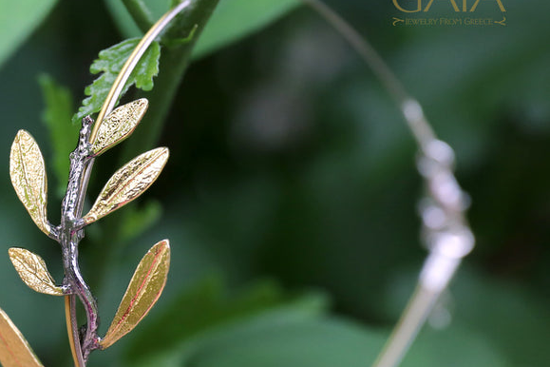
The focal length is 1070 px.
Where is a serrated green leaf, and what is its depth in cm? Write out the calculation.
Pixel: (59, 127)
Edges: (49, 75), (64, 194)
Apparent size = √((64 - 49)² + (194 - 75)²) = 120 px
Real size ≈ 1.5 cm
Depth = focal length × real size / apparent size = 1070 × 1.5 / 120 = 13.4 cm
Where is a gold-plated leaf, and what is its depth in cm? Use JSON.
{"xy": [23, 362], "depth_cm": 12.5}
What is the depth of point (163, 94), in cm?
12.6
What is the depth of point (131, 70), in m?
0.115
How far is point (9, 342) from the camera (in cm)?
12.5
